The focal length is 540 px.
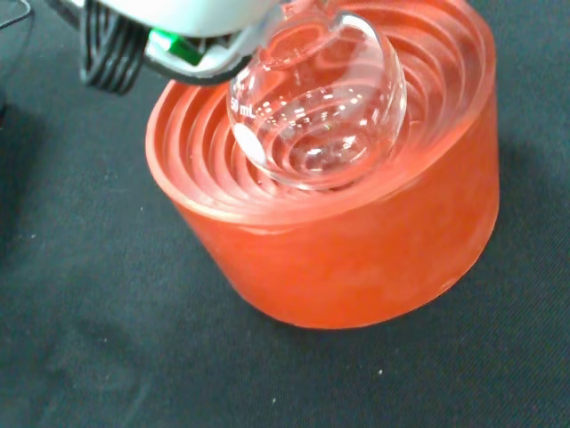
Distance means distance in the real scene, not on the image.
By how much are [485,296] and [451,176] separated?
42 millimetres

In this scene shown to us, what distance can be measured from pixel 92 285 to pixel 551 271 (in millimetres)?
149

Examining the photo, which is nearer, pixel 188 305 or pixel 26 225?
pixel 188 305

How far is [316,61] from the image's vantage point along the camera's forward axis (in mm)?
140

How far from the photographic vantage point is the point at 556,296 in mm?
141

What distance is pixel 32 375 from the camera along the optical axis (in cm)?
17.8

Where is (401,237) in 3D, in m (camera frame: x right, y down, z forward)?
(0.026, 0.005, 0.127)

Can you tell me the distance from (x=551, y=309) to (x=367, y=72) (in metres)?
0.076

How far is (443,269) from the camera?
14.3cm

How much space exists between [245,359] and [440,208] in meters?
0.071

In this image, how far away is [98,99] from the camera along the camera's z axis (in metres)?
0.275

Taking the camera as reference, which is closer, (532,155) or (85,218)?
(532,155)

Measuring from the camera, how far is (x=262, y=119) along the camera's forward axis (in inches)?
5.66

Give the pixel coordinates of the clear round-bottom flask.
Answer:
(319, 97)

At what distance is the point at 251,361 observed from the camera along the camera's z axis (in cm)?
15.6

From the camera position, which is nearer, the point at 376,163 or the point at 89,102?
the point at 376,163

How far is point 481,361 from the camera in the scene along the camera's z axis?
0.137 meters

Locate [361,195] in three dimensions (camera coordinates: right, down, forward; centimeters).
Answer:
(1.6, -0.4, 11.6)
